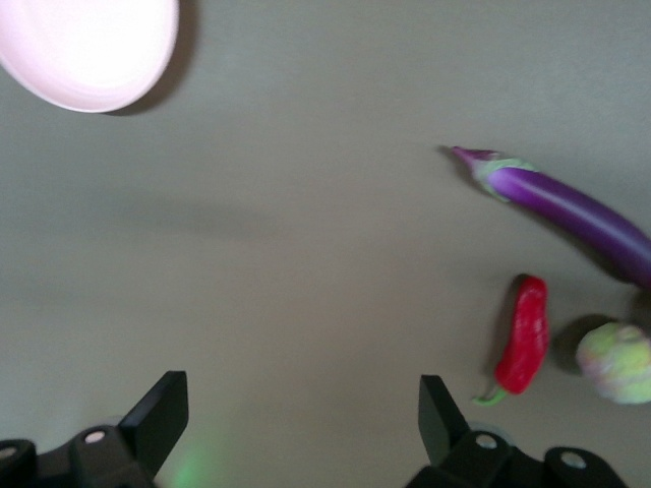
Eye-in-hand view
Query: How far does the eggplant at pixel (570, 208) sit from the gripper fingertips?
A) 12.0 inches
B) 5.1 inches
C) 7.8 inches
Result: A) 12.0 inches
